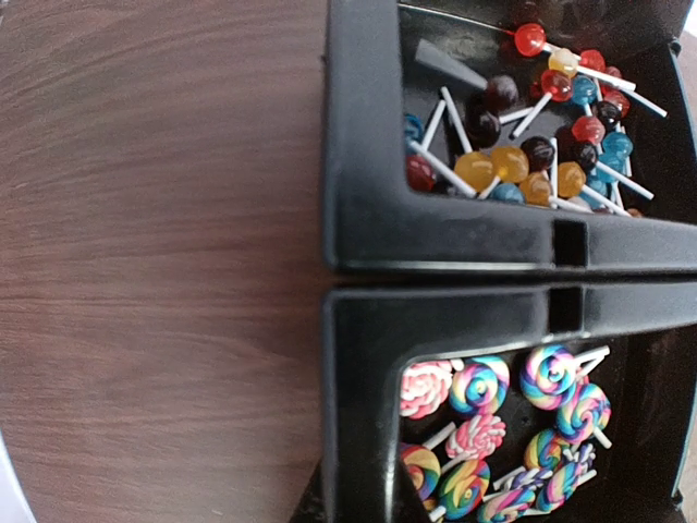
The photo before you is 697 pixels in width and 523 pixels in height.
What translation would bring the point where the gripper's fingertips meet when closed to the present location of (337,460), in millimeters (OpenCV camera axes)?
(-4, -25, -43)

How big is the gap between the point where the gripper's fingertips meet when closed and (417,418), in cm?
3.2

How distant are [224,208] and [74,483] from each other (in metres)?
0.191

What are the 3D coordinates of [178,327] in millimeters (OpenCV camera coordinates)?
(-83, 25, 154)

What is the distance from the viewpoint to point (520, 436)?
13.0 centimetres

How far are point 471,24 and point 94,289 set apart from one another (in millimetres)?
210

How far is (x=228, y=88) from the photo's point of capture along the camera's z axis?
5.93 inches

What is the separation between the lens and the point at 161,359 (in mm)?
154

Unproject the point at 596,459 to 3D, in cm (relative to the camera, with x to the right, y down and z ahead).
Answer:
(11.9, 9.3, 14.0)

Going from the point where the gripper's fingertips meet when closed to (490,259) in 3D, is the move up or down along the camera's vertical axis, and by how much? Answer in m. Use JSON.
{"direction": "up", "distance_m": 0.055}

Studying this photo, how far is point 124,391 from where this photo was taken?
0.498 ft

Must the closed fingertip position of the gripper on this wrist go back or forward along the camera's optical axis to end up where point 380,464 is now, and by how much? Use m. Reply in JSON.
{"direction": "back", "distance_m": 0.042}

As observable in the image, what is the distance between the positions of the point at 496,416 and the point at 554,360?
3.1cm

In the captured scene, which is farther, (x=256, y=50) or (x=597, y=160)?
(x=256, y=50)

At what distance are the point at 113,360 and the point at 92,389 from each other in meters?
0.025

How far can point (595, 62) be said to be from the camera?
0.127 metres

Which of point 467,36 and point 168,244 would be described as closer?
point 467,36

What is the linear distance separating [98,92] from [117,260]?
9.0 cm

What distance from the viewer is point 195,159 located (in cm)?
15.1

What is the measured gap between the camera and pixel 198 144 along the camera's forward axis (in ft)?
0.494

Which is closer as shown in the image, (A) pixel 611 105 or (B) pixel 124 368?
(A) pixel 611 105

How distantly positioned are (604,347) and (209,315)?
0.174 meters

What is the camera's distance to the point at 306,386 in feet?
0.535

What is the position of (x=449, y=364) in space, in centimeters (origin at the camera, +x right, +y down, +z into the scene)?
(3.1, 3.1, 11.7)

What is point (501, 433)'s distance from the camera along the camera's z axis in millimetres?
120
